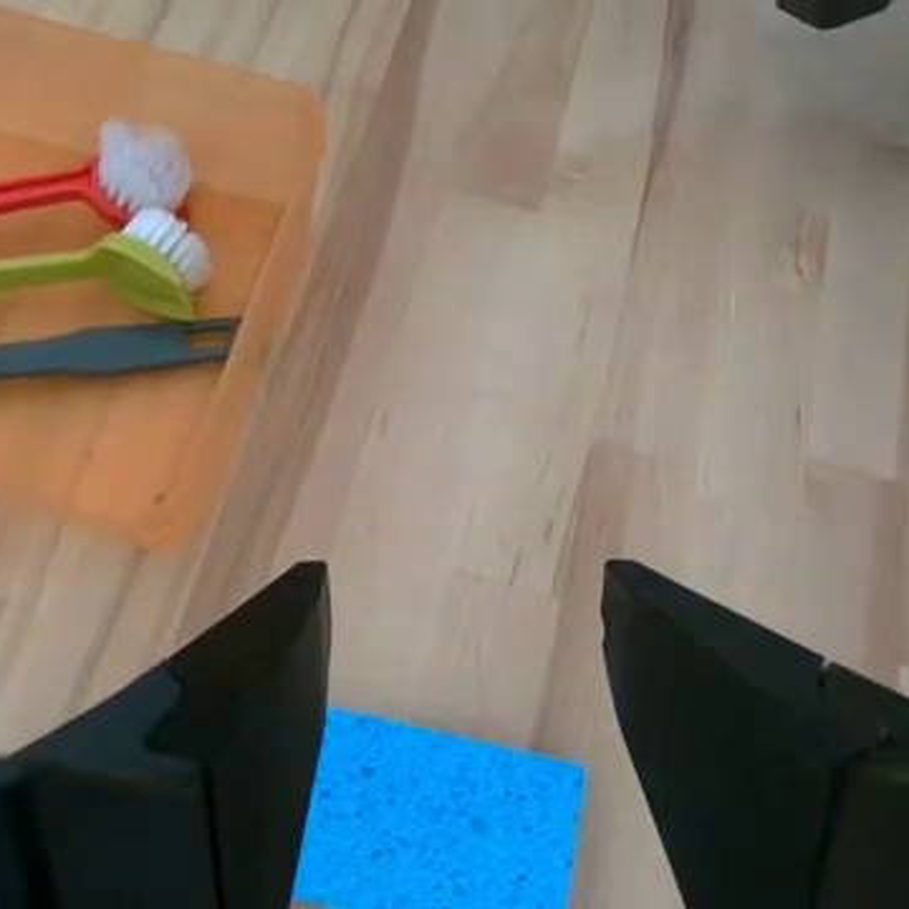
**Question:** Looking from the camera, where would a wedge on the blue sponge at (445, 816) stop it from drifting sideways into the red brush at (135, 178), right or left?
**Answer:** left

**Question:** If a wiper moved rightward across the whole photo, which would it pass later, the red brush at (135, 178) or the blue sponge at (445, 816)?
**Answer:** the blue sponge

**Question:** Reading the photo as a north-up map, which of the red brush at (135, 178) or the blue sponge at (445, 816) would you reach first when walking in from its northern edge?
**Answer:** the red brush

